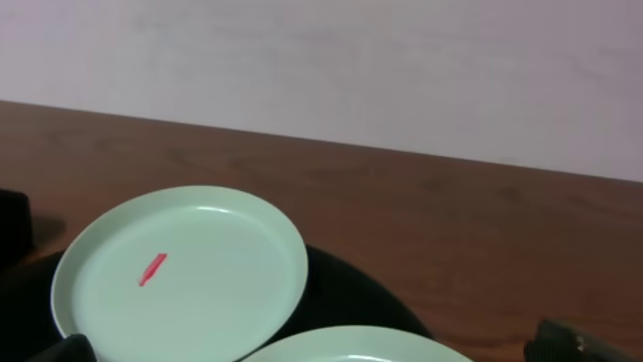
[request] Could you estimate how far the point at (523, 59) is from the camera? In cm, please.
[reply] The point at (523, 59) sits about 54.0cm away.
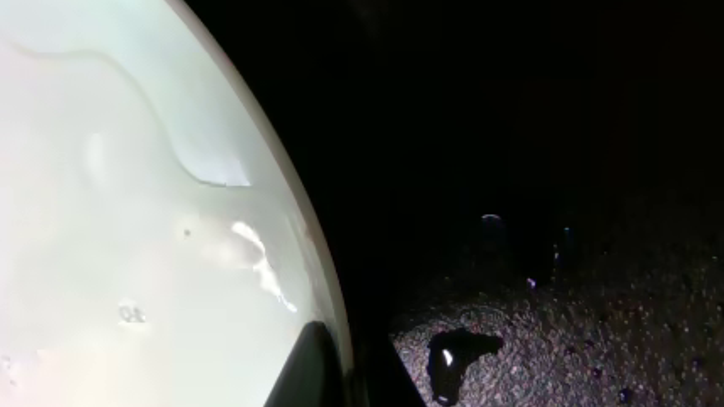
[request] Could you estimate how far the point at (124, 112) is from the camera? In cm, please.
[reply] The point at (124, 112) sits about 9.6cm away.
